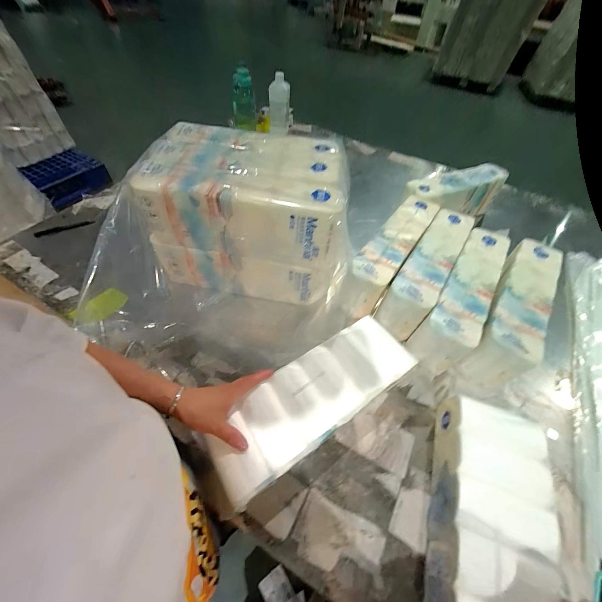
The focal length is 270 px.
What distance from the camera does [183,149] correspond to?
562 millimetres

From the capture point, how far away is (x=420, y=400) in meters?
0.547

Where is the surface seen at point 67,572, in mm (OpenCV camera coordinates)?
(-124, 144, 142)

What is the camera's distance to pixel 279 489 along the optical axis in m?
0.429

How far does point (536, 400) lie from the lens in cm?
56.5

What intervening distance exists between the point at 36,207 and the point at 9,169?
14.7cm

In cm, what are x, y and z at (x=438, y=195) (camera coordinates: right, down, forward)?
(41.3, -31.7, 80.4)

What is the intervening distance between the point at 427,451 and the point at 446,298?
0.293 metres

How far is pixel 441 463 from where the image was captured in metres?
0.439

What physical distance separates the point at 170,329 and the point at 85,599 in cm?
48.0

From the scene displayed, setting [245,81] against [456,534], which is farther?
[245,81]

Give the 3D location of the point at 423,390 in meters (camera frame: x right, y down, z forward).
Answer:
(0.260, 0.189, 0.563)

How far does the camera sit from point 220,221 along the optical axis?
19.77 inches

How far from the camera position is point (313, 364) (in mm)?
475

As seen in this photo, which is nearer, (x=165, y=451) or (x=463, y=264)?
(x=165, y=451)

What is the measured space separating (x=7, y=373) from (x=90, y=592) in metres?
0.154

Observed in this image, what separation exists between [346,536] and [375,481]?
0.300 ft

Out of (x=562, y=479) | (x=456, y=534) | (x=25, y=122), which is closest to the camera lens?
(x=456, y=534)

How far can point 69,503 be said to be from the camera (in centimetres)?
16.1

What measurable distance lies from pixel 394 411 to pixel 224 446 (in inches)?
12.99

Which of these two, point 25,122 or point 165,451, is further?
point 25,122

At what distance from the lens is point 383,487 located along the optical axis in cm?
44.9

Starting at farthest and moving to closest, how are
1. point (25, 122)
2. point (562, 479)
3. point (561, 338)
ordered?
point (25, 122)
point (561, 338)
point (562, 479)
